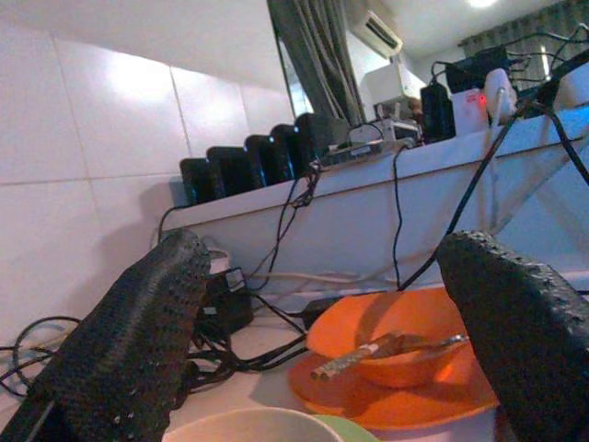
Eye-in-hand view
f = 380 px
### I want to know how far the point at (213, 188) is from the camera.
75.8 centimetres

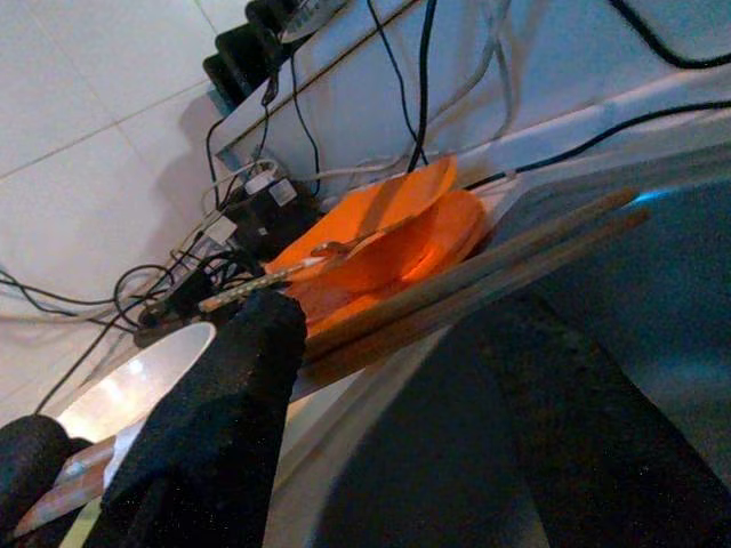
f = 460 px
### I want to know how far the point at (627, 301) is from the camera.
33.1 centimetres

